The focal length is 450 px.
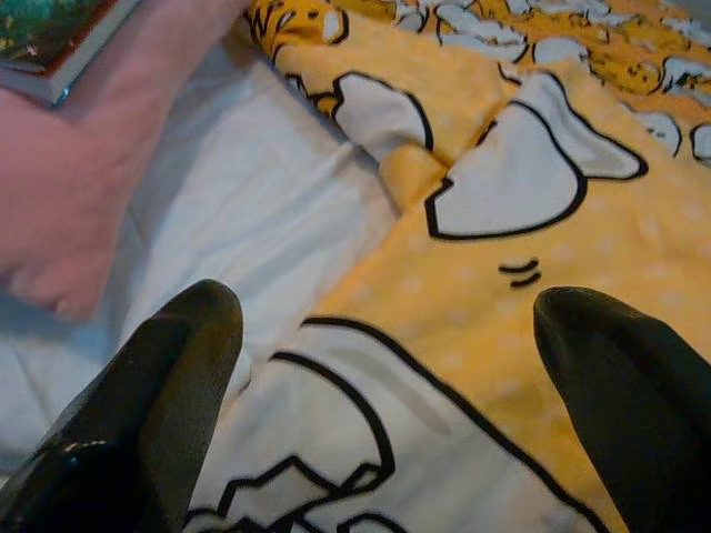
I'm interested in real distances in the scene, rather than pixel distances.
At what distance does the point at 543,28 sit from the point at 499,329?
623mm

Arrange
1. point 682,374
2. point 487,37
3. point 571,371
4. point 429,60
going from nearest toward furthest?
point 682,374 < point 571,371 < point 429,60 < point 487,37

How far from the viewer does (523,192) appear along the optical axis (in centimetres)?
27.9

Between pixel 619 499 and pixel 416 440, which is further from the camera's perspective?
pixel 416 440

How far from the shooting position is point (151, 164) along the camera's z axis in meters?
0.32

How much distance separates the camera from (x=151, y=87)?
284mm

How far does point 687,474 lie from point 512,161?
0.834 feet

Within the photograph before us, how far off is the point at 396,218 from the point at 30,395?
24.2 centimetres

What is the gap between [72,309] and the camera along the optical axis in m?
0.23

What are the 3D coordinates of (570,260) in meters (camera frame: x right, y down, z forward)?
(0.124, -0.003, 0.256)

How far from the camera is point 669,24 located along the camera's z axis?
81.8 cm

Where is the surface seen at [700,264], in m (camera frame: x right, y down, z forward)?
(0.194, -0.001, 0.249)

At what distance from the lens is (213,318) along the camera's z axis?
0.281 feet

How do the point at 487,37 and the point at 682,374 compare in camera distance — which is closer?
the point at 682,374

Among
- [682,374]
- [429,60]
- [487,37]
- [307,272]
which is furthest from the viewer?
[487,37]

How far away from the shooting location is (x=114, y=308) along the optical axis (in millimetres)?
257

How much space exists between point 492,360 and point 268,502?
0.439 feet

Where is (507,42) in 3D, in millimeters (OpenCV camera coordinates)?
(202, -294, 588)

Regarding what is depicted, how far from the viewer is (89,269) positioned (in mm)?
230

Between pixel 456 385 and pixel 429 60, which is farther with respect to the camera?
pixel 429 60

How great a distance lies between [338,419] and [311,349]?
3.7cm

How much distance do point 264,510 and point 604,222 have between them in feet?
0.82

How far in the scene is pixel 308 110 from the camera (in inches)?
15.70
